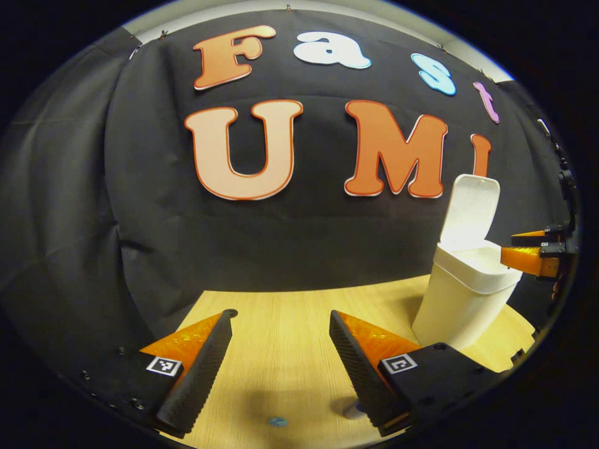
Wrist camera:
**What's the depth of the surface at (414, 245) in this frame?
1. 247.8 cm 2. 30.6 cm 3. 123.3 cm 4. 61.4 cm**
4

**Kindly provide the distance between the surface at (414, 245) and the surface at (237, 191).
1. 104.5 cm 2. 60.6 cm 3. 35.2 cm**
2

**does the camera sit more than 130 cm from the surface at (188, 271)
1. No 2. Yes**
1

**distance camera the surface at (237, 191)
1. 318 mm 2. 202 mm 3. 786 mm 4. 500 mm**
4

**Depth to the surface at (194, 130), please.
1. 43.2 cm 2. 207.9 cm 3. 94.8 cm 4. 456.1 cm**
1

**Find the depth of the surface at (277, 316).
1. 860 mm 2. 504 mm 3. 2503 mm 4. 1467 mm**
2

